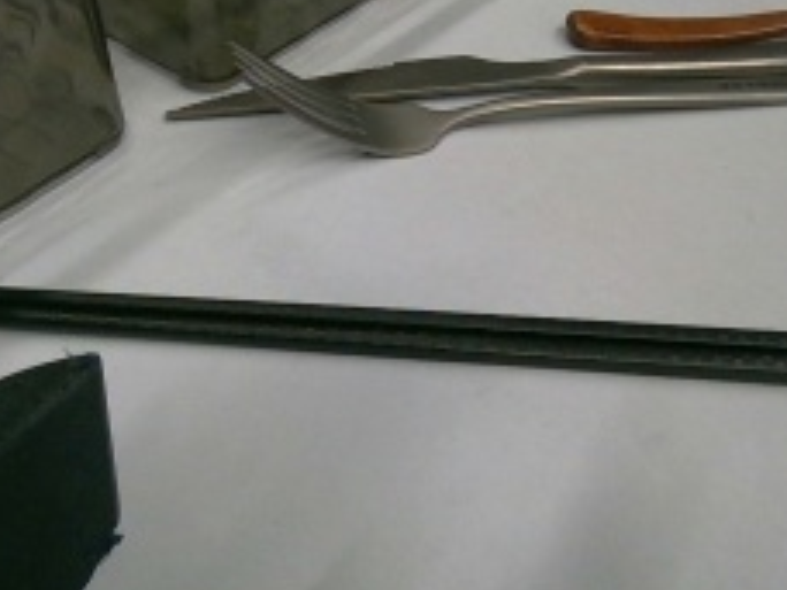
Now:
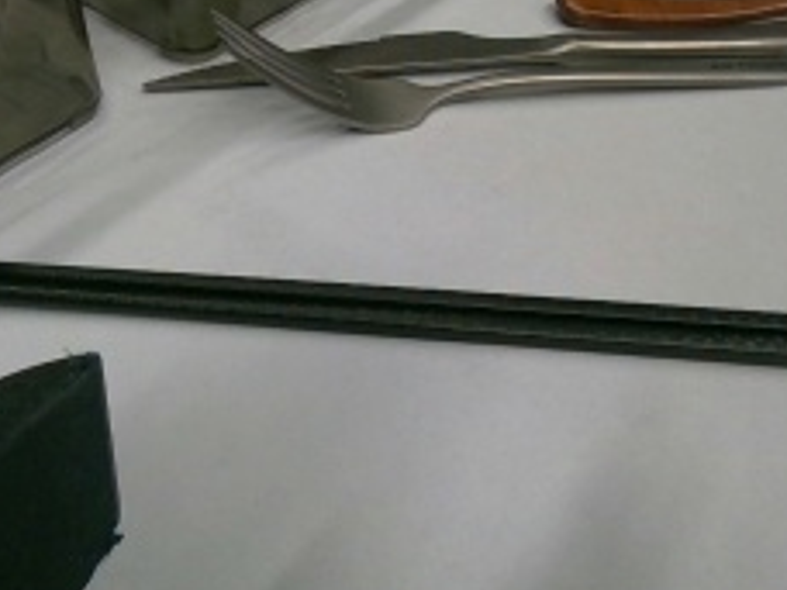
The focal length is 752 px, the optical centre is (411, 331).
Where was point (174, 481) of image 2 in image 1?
[195, 500]
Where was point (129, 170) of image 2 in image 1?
[151, 198]
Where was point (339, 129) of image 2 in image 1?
[354, 154]
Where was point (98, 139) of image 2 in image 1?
[121, 168]
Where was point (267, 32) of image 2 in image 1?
[283, 60]
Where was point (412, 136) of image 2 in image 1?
[425, 160]
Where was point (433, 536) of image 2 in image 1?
[446, 554]
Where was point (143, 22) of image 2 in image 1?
[164, 52]
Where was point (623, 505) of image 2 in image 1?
[632, 523]
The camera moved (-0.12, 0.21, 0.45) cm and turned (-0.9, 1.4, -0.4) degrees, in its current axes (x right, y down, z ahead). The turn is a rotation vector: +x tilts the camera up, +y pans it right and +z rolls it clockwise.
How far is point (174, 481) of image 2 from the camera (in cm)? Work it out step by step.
In image 1: (195, 500)
Lens distortion: small
Corrected for the turn = (195, 500) rotated by (0.9, -1.4, 0.4) degrees = (175, 487)
Parallax in y = 487 - 481 = 6 px, too small to triangulate
Depth by eye ≈ 13.9 cm
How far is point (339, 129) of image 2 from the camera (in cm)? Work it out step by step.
In image 1: (354, 154)
Lens distortion: small
Corrected for the turn = (354, 154) rotated by (0.9, -1.4, 0.4) degrees = (337, 141)
Parallax in y = 141 - 129 = 12 px
Pixels from centre = 141 - 331 = -190 px
Depth = (focal length × move down - pixels from centre × move ahead) / parallax = (752 × 0.21 - (-190) × 0.45) / 12 = (157.92 - (-85.5)) / 12 = 243.42 / 12 = 20.3 cm
